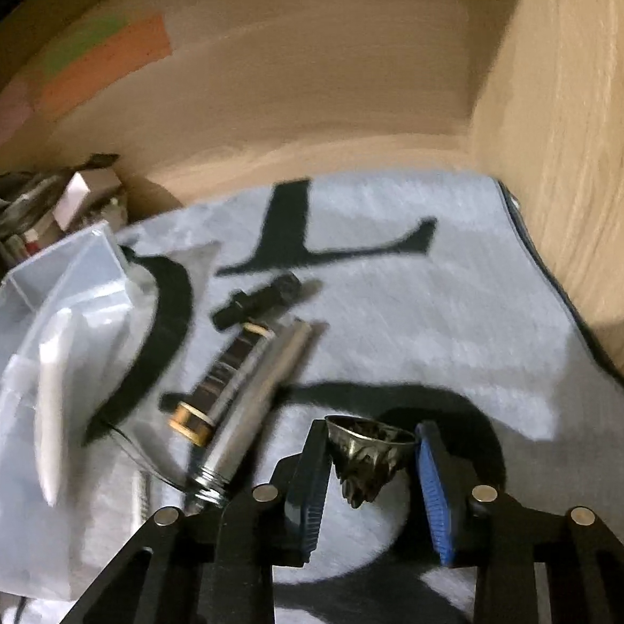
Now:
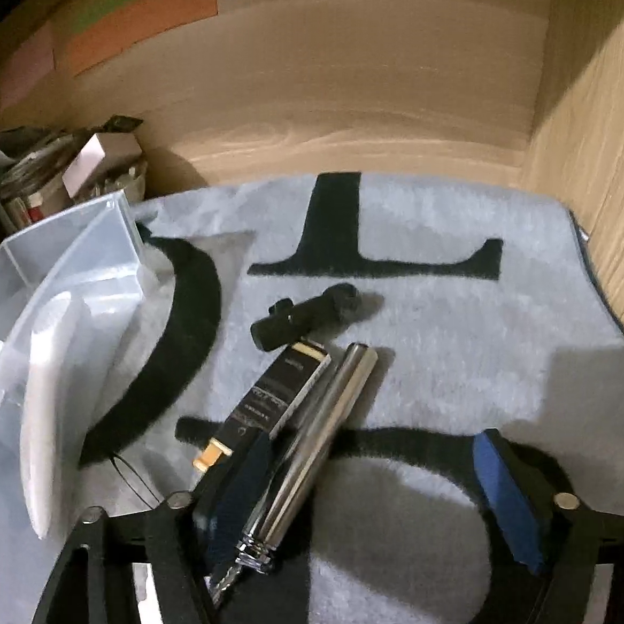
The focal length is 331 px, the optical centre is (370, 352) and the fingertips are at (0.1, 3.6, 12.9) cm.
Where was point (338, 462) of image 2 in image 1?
[276, 412]
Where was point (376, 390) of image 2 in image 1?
[310, 354]
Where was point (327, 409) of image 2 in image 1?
[265, 373]
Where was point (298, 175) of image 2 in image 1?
[256, 187]
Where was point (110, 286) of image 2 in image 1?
[103, 301]
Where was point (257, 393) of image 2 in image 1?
[216, 366]
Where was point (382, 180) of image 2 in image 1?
[328, 181]
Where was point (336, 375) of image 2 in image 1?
[276, 346]
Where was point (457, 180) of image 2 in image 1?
[396, 170]
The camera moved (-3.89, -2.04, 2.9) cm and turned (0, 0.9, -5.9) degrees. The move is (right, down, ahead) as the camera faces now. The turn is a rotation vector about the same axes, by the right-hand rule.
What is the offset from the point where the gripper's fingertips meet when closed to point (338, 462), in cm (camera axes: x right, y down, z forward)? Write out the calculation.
In image 1: (276, 412)
Lens distortion: small
Without the rotation = (276, 412) rotated by (0, -0.9, 5.9) degrees = (265, 402)
Shift in x = 265 − 338 = -73 px
Pixels from centre = 265 − 370 = -105 px
Depth = (focal length × move right − pixels from centre × move ahead) ÷ shift = (331 × (-3.89) − (-105) × 2.9) ÷ (-73) = (-1287.59 − (-304.5)) ÷ (-73) = -983.09 ÷ (-73) = 13.5 cm
Right of the camera ≈ -1.4 cm
Down from the camera ≈ 4.7 cm
From the fingertips = (right, down, depth) − fingertips = (-1.4, 4.7, 13.5) − (0.1, 3.6, 12.9) = (-1.5, 1.1, 0.6) cm
Is that point where the fingertips would close? maybe
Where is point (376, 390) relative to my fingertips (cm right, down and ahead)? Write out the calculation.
In image 1: (310, 354)
Lens distortion: small
Without the rotation = (310, 354) rotated by (0, -0.9, 5.9) degrees = (305, 348)
Shift in x = 305 − 376 = -71 px
Pixels from centre = 305 − 370 = -65 px
Depth = (focal length × move right − pixels from centre × move ahead) ÷ shift = (331 × (-3.89) − (-65) × 2.9) ÷ (-71) = (-1287.59 − (-188.5)) ÷ (-71) = -1099.09 ÷ (-71) = 15.5 cm
Right of the camera = (x − centre x) × depth ÷ focal length = (376 − 370) × 15.5 ÷ 331 = 0.3 cm
Down from the camera = (y − centre y) × depth ÷ focal length = (390 − 352) × 15.5 ÷ 331 = 1.8 cm
From the fingertips = (right, down, depth) − fingertips = (0.3, 1.8, 15.5) − (0.1, 3.6, 12.9) = (0.2, -1.8, 2.6) cm
Is that point where the fingertips would close? no
